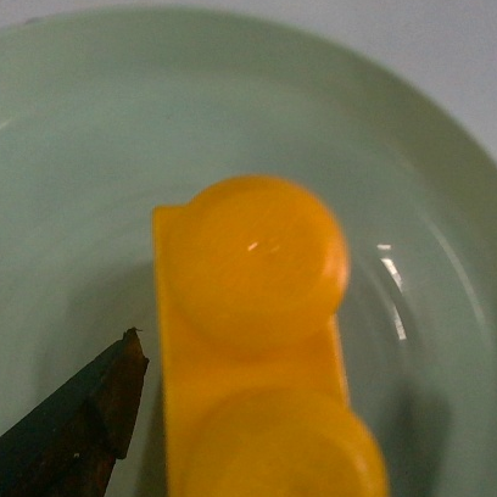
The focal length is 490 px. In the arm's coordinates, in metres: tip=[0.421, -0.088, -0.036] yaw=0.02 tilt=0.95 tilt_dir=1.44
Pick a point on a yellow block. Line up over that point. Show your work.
Yellow block: pixel (271, 451)
Going straight down, the gripper lands at: (314, 375)
Error right in the picture ~ -0.017 m
Error up in the picture ~ -0.018 m
Picture right, in the arm's axes = (cos(yaw), sin(yaw)) = (cos(0.02), sin(0.02)) = (1.000, 0.020)
Picture up, in the arm's axes = (-sin(yaw), cos(yaw)) = (-0.020, 1.000)
Move = error right * picture right + error up * picture up = -0.017 * (1.000, 0.020) + (-0.018) * (-0.020, 1.000) = (-0.017, -0.018) m
Goal = tip + move = (0.421, -0.088) + (-0.017, -0.018) = (0.404, -0.106) m
Distance to move = sqrt((-0.017)**2 + (-0.018)**2) = 0.025 m
Lined up before moving (within 0.02 m)? 0.025 >= 0.02, so no
